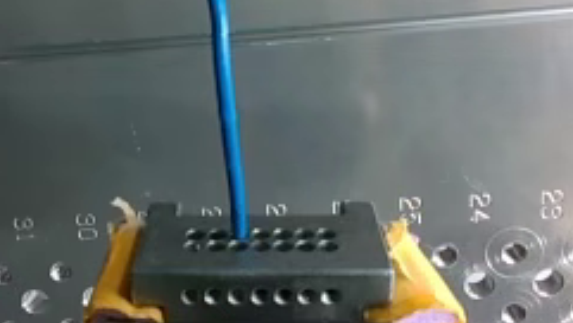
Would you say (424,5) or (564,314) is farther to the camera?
(564,314)

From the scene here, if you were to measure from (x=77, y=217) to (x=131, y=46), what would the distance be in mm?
58

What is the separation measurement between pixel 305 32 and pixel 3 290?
0.129 meters

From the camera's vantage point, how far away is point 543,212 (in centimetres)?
21.6

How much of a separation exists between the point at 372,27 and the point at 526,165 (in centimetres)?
6.1

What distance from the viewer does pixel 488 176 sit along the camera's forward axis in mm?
214

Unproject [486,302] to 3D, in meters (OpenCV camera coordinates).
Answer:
(0.061, 0.043, 0.225)

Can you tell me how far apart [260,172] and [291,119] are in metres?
0.019

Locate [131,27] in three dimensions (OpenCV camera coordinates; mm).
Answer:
(-45, -39, 204)

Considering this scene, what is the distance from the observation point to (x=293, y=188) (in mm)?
217

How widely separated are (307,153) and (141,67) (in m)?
0.055

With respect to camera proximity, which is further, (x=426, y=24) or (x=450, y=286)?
(x=450, y=286)

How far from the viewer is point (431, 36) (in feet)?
0.663

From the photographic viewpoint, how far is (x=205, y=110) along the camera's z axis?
0.210 meters

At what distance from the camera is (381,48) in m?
0.203

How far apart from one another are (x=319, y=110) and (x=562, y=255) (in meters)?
0.085

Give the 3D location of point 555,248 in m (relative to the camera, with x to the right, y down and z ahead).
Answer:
(0.080, 0.026, 0.219)

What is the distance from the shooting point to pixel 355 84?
0.678 feet

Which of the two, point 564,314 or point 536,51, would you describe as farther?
point 564,314

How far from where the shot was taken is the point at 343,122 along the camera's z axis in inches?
8.27

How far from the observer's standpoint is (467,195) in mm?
216
